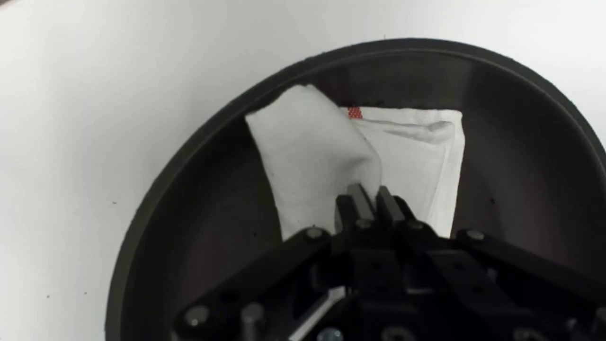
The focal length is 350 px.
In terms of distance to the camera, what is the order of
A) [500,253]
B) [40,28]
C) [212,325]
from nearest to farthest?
[212,325]
[500,253]
[40,28]

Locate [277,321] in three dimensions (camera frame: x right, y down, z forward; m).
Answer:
(-0.007, 0.041, 0.095)

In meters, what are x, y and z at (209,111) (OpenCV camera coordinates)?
(-0.058, -0.037, 0.218)

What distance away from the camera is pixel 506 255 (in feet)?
0.370

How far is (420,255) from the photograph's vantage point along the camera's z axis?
0.113 metres

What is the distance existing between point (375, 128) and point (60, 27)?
0.190 metres

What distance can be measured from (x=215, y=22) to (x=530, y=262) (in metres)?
0.196

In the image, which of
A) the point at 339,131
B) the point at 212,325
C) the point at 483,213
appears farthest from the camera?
the point at 483,213

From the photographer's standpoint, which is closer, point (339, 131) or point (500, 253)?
point (500, 253)

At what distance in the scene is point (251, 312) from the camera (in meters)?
0.086

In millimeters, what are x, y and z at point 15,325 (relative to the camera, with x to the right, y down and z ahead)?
(-187, 100, 226)

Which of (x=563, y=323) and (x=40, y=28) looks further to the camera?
(x=40, y=28)

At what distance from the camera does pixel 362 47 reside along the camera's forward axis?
0.579 ft

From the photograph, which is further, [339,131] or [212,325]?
[339,131]

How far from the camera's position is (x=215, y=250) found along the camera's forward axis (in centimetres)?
23.3

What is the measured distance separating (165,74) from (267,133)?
0.083 m

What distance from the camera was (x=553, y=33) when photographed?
24.4 cm

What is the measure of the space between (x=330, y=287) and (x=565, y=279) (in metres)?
0.071

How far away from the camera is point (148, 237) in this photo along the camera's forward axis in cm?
19.1

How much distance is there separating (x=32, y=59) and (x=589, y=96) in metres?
0.374

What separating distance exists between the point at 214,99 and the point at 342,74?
3.22 inches

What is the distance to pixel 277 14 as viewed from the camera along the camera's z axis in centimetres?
21.1

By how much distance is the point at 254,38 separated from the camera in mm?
212
